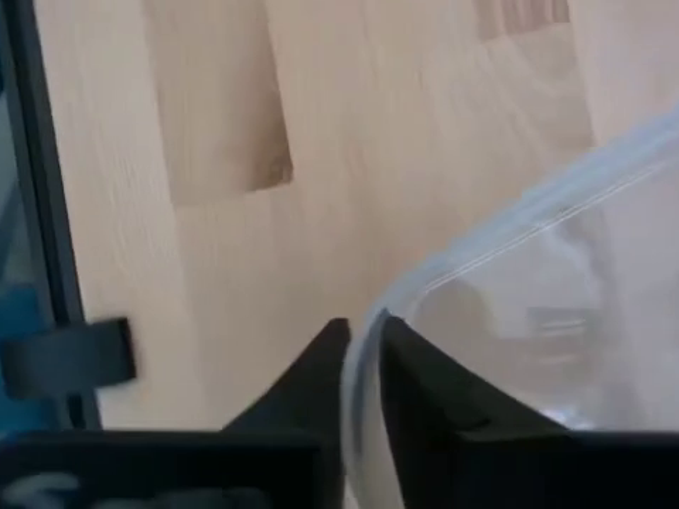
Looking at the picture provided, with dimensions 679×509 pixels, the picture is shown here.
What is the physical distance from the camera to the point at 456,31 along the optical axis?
0.499ft

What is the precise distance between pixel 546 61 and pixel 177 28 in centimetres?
13.2

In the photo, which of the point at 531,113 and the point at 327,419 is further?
the point at 531,113

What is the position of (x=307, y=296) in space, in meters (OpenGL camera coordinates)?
(-0.012, -0.015, -0.163)

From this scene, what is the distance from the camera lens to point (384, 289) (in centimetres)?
15.6

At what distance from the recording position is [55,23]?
18.5 centimetres

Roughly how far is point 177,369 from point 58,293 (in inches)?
2.42

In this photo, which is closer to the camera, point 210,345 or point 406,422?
point 406,422

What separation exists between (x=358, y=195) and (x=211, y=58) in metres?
0.077

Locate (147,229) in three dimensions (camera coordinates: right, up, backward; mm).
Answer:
(-76, 10, -176)

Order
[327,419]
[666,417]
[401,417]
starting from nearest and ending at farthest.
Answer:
[327,419]
[401,417]
[666,417]

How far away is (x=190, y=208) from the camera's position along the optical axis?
0.567ft

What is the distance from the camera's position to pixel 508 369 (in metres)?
0.146

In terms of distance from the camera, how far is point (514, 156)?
5.85 inches

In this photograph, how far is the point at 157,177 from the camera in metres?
0.175

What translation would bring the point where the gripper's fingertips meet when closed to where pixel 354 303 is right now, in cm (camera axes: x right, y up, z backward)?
(0.1, 0.2, -5.0)

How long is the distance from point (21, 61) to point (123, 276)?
102 millimetres

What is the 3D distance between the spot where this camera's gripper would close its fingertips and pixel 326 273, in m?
0.054

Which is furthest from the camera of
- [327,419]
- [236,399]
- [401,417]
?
[236,399]

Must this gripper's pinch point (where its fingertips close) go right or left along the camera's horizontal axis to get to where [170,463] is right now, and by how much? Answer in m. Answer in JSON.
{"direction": "left", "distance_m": 0.017}

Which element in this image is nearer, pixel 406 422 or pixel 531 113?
pixel 406 422

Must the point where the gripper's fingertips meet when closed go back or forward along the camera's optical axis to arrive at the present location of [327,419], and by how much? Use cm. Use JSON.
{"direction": "back", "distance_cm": 4.8}

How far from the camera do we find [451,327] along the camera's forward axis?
0.492ft

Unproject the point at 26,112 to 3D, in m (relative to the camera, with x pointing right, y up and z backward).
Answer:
(-0.132, 0.060, -0.184)

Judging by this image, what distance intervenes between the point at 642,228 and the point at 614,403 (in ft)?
0.172

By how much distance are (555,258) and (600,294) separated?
1.7cm

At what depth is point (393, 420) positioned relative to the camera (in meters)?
0.089
